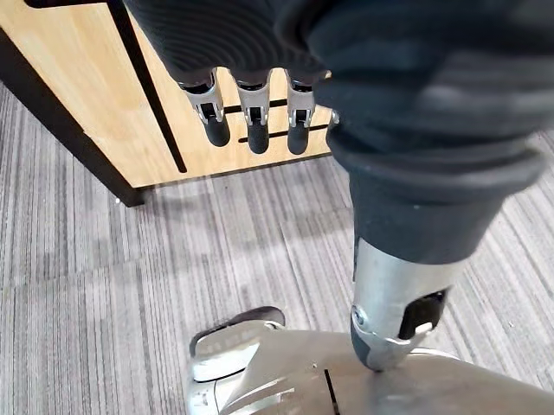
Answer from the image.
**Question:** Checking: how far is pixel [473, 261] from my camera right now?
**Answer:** Pixel [473, 261] lies at roughly 69.8 centimetres from the camera.

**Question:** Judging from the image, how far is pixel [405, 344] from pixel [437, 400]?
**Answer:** Straight-line distance, pixel [405, 344] to pixel [437, 400]: 3.8 centimetres.

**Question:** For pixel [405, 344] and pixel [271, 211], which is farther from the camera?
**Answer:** In terms of distance to the camera, between pixel [405, 344] and pixel [271, 211] the larger belongs to pixel [271, 211].

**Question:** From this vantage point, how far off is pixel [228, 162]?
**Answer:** The distance from the camera to pixel [228, 162] comes out to 67.6 centimetres.

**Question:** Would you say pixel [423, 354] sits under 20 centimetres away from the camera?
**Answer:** yes

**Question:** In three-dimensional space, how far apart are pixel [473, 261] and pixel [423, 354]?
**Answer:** Between pixel [473, 261] and pixel [423, 354], the distance is 72.2 centimetres.

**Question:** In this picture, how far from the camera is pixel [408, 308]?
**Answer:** The range from the camera to pixel [408, 308] is 7.2 centimetres.

